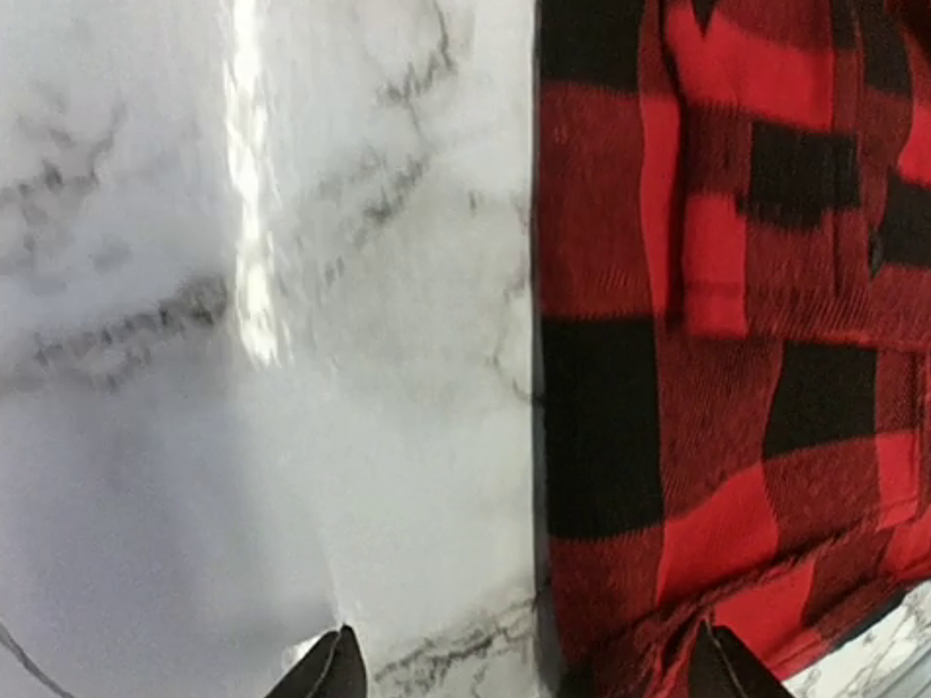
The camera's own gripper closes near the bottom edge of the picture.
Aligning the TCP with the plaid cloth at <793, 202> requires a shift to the right.
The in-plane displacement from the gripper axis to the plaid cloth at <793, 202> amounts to 5.0 cm right and 5.9 cm up.
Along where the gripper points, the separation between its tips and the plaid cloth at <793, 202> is 5.1 cm.
